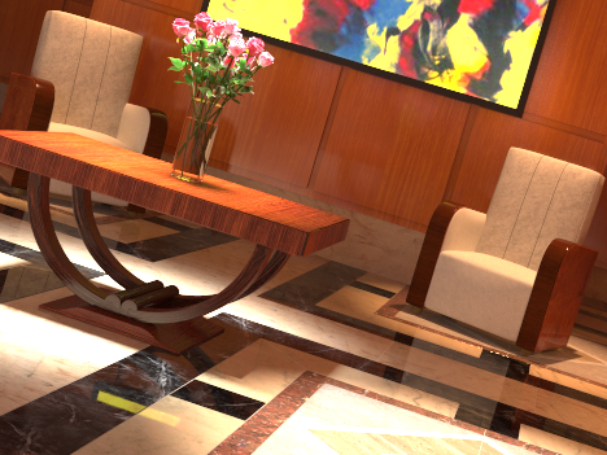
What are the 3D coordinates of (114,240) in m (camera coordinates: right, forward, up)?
(-0.89, 5.59, -0.06)

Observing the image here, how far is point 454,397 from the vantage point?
14.4 feet

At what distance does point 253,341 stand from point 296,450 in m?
1.14

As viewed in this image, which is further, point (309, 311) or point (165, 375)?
point (309, 311)

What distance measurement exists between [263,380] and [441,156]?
306 centimetres

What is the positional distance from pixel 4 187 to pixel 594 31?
334cm

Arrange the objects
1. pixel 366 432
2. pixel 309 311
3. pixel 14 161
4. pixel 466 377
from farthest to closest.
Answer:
pixel 309 311, pixel 466 377, pixel 14 161, pixel 366 432

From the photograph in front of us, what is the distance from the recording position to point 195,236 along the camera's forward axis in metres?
6.34

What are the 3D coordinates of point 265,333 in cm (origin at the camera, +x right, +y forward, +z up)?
(-15, 455, -41)

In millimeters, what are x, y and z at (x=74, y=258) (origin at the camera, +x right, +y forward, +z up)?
(-953, 4942, -128)

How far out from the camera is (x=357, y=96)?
6734 mm

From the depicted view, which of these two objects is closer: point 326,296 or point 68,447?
point 68,447

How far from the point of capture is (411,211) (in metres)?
6.71

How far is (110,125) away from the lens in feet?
21.6

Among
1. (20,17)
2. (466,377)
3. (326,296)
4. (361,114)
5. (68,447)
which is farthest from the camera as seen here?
(20,17)

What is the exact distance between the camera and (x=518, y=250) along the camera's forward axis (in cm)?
599

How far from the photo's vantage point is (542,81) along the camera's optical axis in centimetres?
649

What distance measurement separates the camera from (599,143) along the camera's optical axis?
6.44m

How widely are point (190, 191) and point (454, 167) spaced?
3.06 meters

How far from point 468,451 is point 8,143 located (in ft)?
5.97

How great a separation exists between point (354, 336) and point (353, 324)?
0.24 metres

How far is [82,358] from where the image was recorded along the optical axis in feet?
11.7
